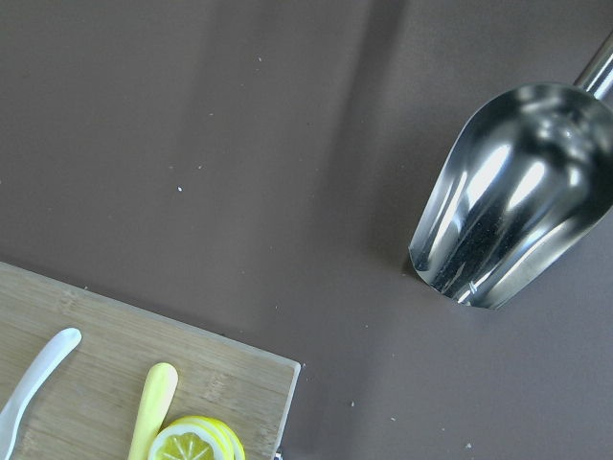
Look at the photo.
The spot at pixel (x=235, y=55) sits 13.7 in from the camera.
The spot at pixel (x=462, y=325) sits 11.9 in from the camera.
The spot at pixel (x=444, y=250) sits 11.4 in from the camera.
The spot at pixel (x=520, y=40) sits 12.2 in from the camera.
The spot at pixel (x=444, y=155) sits 12.4 in from the camera.
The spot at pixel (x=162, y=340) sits 12.8 in from the camera.
